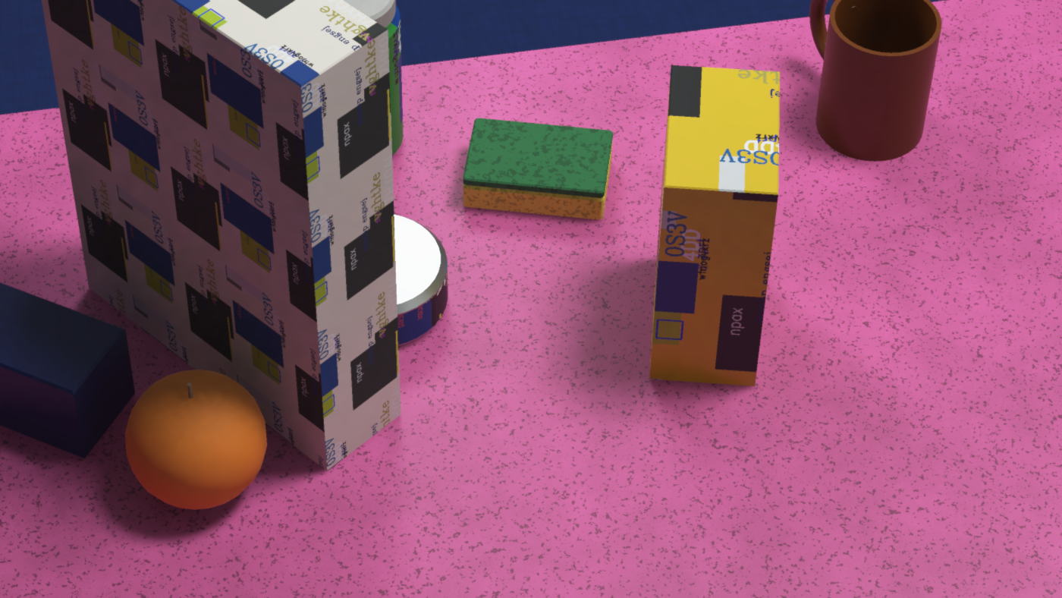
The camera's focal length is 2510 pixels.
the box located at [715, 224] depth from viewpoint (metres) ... 1.35
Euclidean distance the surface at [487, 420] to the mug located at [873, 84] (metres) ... 0.32
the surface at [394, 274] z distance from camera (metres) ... 1.34
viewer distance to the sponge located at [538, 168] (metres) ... 1.53
